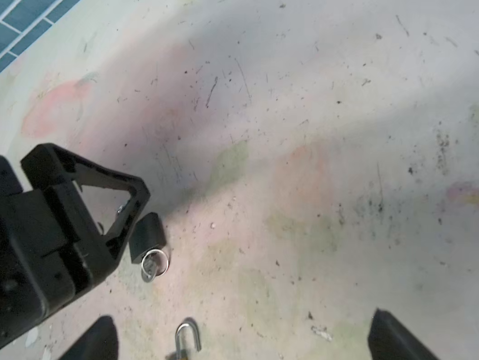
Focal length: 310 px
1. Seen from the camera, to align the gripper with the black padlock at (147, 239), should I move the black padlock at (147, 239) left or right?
right
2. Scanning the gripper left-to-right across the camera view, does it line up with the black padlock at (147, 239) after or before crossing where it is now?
before
